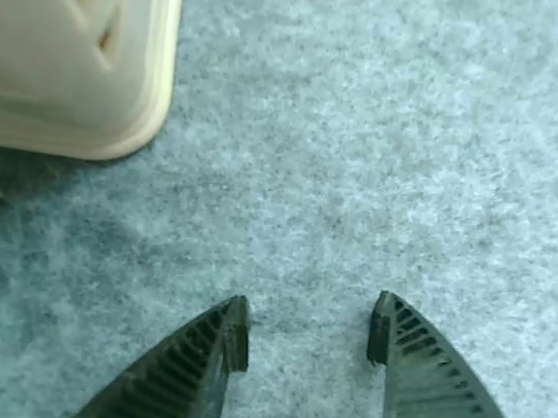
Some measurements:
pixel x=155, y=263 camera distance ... 138 millimeters.
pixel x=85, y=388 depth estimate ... 136 millimeters.
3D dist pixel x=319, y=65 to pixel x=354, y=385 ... 98 millimeters.
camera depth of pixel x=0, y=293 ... 137 millimeters.
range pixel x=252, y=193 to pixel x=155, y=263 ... 36 millimeters.
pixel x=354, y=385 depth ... 139 millimeters.
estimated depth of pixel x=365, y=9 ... 146 millimeters.
